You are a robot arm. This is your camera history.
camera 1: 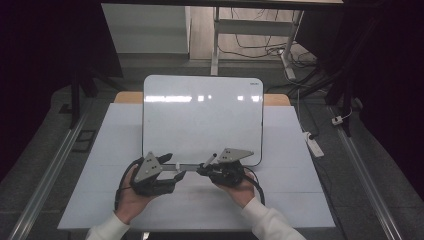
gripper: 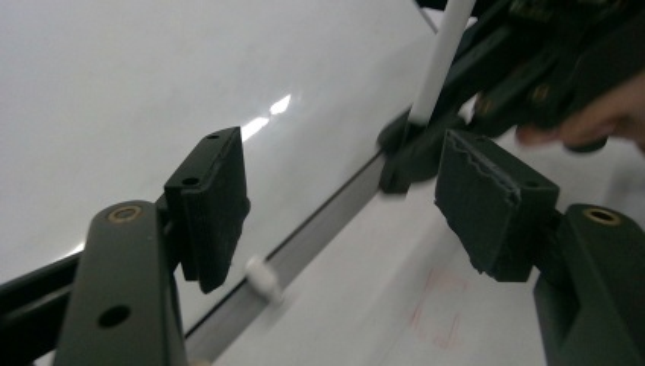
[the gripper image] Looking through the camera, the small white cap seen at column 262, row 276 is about 7.7 in away.
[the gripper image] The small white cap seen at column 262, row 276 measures 0.6 in across.
